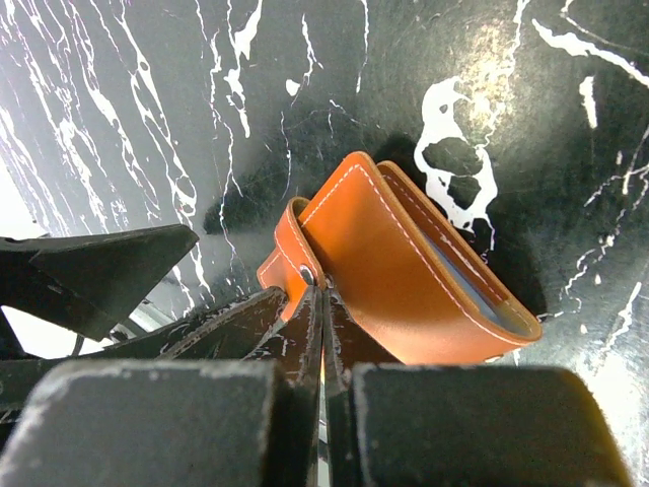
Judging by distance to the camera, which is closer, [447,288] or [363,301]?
[447,288]

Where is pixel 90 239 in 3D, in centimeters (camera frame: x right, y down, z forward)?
(-11.5, -0.4, 19.0)

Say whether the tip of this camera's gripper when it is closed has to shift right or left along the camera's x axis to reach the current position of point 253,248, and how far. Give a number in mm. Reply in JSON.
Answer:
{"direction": "left", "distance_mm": 37}

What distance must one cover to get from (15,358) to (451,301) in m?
0.16

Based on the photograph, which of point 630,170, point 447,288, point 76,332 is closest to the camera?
point 630,170

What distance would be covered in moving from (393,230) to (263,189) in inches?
3.12

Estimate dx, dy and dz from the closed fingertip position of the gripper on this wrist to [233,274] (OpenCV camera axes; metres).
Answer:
(-0.053, -0.004, 0.079)

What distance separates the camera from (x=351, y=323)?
10.7 cm

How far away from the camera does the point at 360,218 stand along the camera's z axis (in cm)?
12.4

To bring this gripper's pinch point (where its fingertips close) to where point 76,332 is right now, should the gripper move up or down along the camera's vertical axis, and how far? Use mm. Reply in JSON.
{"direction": "down", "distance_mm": 24}

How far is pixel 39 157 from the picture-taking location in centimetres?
36.6

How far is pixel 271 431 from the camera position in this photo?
3.7 centimetres

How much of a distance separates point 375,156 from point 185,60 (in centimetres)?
10.0

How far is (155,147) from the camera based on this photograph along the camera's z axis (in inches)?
8.63

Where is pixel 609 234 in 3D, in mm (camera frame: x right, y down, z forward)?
(70, -3, 97)

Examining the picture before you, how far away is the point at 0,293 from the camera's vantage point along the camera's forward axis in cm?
17.0

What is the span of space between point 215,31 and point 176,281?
0.617ft

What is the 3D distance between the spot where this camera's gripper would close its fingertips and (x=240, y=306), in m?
0.03

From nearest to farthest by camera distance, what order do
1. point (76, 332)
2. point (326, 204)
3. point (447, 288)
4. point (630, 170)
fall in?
1. point (630, 170)
2. point (447, 288)
3. point (326, 204)
4. point (76, 332)

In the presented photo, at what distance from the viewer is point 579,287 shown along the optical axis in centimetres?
10.8

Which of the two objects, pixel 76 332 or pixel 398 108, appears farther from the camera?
pixel 76 332

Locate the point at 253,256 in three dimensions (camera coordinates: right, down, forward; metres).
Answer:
(-0.039, 0.004, 0.207)

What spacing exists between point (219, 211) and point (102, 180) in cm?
14.0

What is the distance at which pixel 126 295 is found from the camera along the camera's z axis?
8.31 inches

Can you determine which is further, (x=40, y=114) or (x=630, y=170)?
(x=40, y=114)

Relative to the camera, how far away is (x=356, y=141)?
13.2cm

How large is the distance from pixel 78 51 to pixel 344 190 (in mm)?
202
